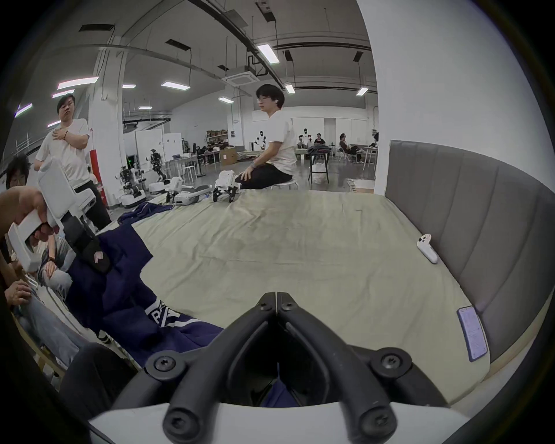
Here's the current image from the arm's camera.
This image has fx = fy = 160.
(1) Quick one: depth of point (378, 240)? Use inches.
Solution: 20.7
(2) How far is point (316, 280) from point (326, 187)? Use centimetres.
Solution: 281.5
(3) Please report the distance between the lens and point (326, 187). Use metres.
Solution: 2.966
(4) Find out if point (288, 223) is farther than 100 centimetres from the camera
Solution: No.
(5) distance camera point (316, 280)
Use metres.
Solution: 0.399
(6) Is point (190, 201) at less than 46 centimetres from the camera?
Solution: No.
